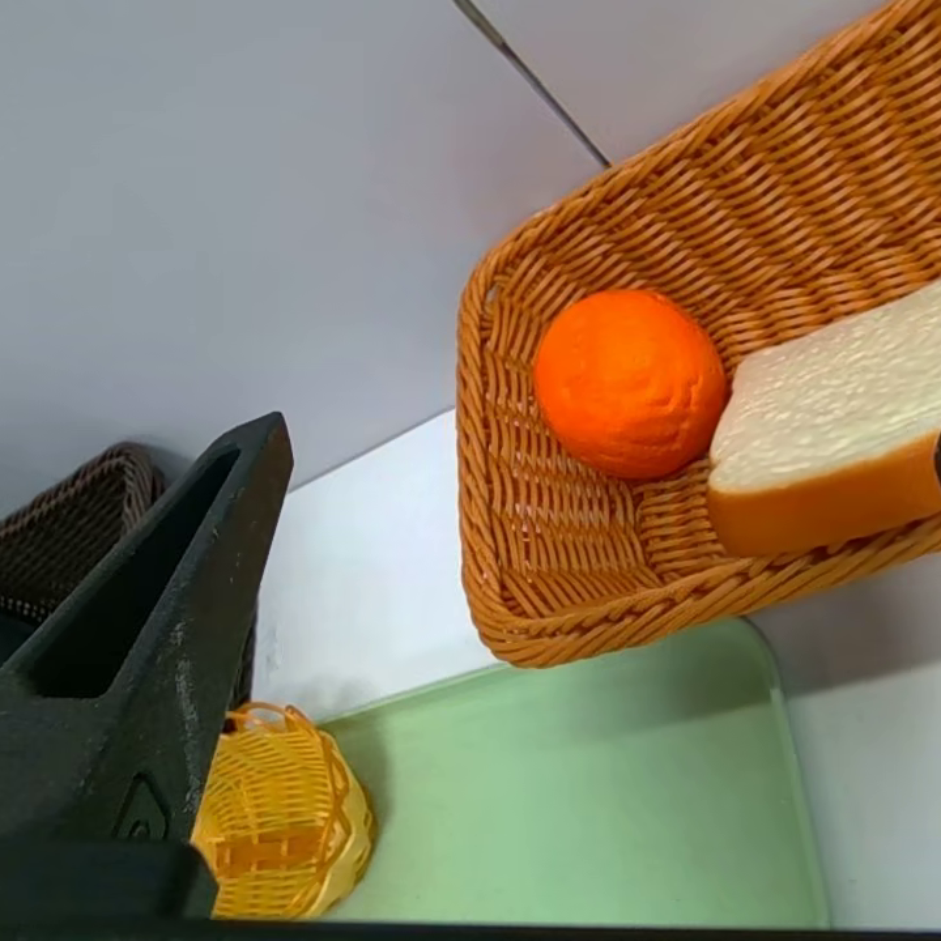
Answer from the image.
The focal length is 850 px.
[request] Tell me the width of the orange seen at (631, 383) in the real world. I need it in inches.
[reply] about 2.7 inches
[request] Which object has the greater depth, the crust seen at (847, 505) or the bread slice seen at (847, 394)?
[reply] the bread slice
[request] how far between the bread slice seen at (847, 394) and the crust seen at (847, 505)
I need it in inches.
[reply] about 2.0 inches
